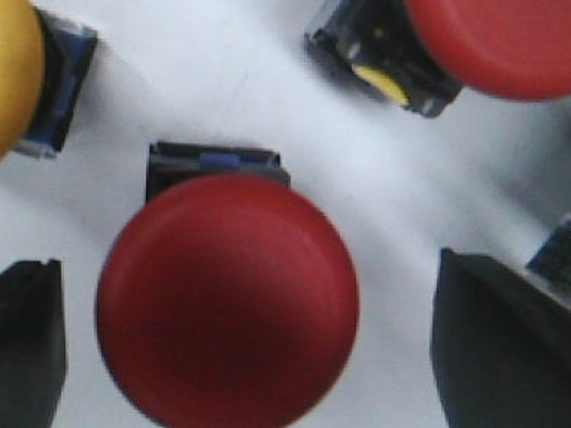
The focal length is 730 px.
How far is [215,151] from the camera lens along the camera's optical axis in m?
0.167

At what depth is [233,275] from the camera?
0.104 m

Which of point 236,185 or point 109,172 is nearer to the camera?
point 236,185

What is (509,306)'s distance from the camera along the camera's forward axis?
100 mm

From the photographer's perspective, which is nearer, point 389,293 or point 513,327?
point 513,327

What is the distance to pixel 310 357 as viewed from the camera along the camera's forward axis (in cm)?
10.8

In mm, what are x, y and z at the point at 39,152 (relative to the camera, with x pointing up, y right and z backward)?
(13, -52, -151)

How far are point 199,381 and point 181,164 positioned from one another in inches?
2.32

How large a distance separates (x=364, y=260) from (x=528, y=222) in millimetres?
43

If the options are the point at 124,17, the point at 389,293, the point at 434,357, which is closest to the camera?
the point at 434,357

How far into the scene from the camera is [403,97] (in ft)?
0.472

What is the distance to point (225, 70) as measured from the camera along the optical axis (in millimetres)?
173

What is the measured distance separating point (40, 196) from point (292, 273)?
0.294 ft

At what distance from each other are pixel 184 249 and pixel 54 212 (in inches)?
3.20

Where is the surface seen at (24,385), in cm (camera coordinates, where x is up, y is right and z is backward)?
(-2.3, -3.5, -10.0)

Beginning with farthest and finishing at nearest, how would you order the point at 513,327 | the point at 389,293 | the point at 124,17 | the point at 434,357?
the point at 389,293, the point at 124,17, the point at 434,357, the point at 513,327

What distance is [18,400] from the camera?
0.320 feet

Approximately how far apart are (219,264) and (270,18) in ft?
0.290

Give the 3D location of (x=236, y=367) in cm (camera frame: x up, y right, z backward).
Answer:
(-2.2, -0.7, -10.6)

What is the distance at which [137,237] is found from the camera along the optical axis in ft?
0.337

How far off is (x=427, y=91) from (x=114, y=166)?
7.6 cm

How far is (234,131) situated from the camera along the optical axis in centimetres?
17.6

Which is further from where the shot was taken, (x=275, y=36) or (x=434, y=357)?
(x=275, y=36)
